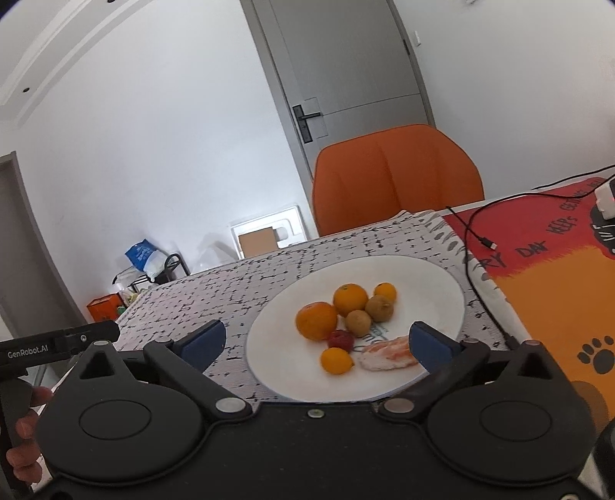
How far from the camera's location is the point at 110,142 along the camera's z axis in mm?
1564

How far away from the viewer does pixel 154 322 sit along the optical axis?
43.1 cm

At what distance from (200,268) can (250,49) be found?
4.529ft

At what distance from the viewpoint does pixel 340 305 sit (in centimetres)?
28.2

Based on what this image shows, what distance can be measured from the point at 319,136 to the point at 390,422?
5.451 feet

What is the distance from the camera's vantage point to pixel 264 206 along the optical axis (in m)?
1.746

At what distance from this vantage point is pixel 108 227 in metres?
1.830

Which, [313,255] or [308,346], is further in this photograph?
[313,255]

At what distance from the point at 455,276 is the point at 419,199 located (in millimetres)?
495

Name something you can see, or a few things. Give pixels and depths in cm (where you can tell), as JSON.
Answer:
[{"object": "white plate", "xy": [423, 277], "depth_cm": 27.8}, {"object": "black cable", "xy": [466, 252]}, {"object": "red fruit", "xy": [340, 340], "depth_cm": 24.3}, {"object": "small yellow citrus", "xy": [336, 360], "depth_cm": 22.4}]

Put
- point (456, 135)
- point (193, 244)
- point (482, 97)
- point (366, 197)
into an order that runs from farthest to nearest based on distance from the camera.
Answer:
point (193, 244) → point (456, 135) → point (482, 97) → point (366, 197)

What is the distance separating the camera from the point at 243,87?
4.757 ft

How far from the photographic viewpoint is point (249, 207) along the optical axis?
5.756 ft

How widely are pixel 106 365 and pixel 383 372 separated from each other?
19.5 centimetres

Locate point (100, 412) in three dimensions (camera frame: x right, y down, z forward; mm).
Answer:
(-47, 35, 42)

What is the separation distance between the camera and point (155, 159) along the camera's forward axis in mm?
1631

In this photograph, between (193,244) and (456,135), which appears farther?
(193,244)

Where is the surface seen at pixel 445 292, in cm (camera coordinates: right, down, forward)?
(11.8, 3.5, 24.2)
